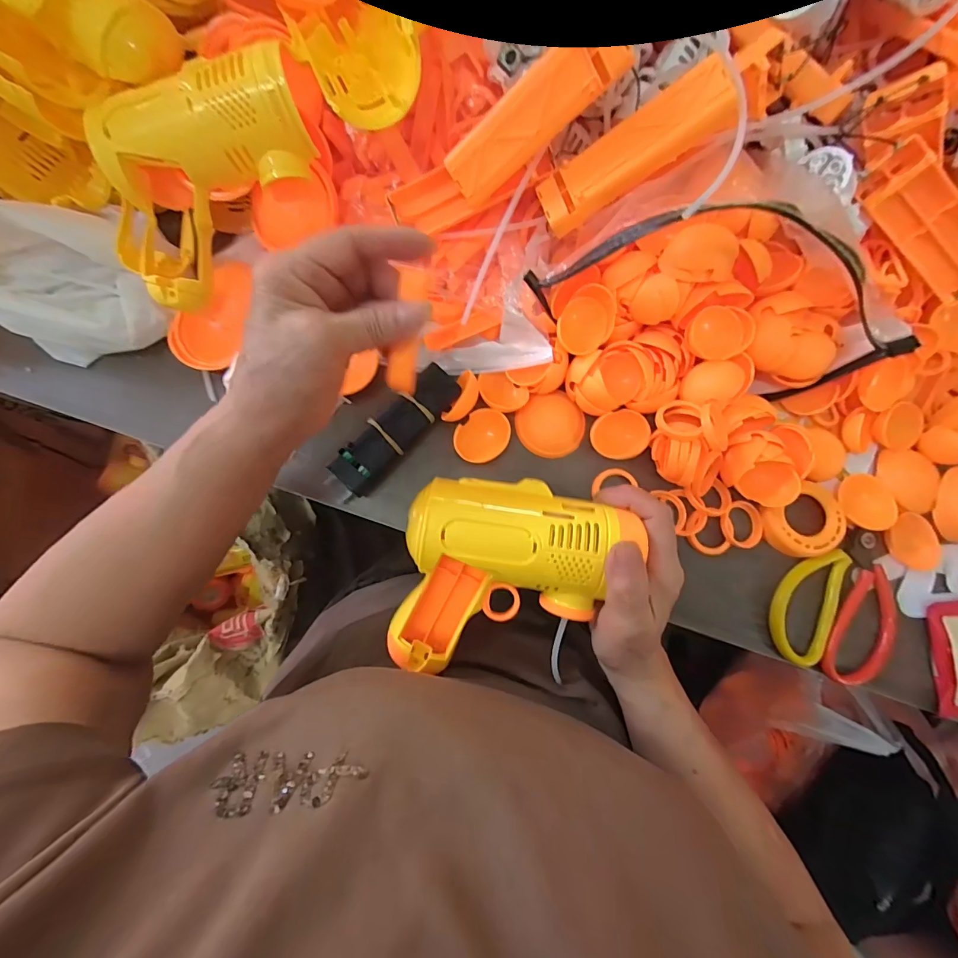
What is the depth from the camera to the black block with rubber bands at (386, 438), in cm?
31.1
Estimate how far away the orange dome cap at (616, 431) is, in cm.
32.0
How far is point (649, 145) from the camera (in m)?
0.247
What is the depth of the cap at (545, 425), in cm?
32.6
